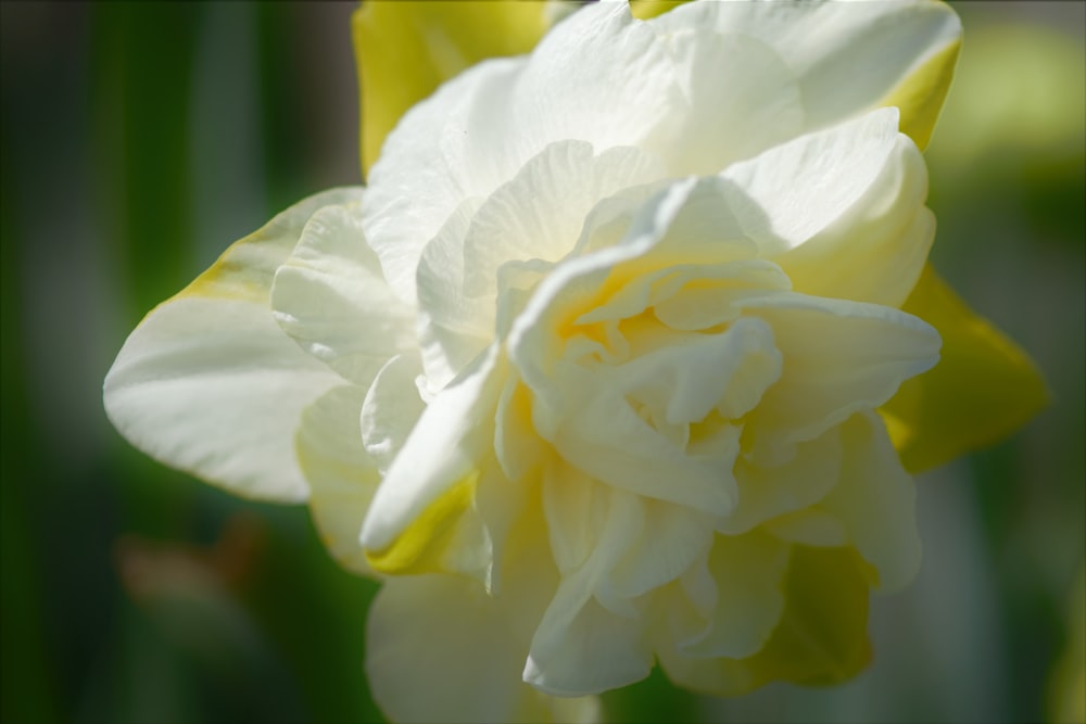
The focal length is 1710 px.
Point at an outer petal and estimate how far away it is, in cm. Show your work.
Pixel: (224, 371)
Endpoints: (193, 473), (289, 208)
Apparent span = sqrt((289 - 193)**2 + (473 - 208)**2) = 282 px
Physical span ~ 2.3 cm
Distance = focal length * physical span / apparent span = 1710 * 2.3 / 282 = 13.9 cm
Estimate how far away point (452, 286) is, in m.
0.13
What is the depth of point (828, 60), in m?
0.14
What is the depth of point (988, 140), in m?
0.18
